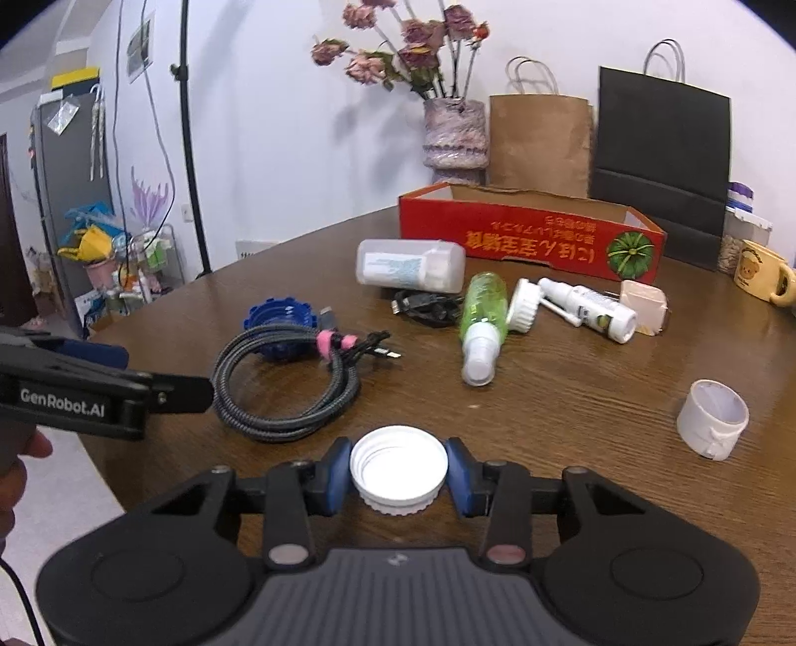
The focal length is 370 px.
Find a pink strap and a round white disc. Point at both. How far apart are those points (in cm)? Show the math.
Pink strap: pixel (324, 343), depth ≈ 23.0 cm
Round white disc: pixel (525, 306), depth ≈ 25.2 cm
Gap in the image plane ≈ 14.0 cm
Depth gap = 25.2 - 23.0 = 2.2 cm
Distance = √(gap in the image plane² + depth gap²) = √(14.0² + 2.2²) = 14.2 cm
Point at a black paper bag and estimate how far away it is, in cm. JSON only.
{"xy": [662, 159], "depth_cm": 43.6}
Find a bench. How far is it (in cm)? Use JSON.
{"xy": [572, 398], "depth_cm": 20.8}
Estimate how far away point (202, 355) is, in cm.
26.5
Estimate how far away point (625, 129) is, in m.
0.45
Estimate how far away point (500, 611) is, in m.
0.04
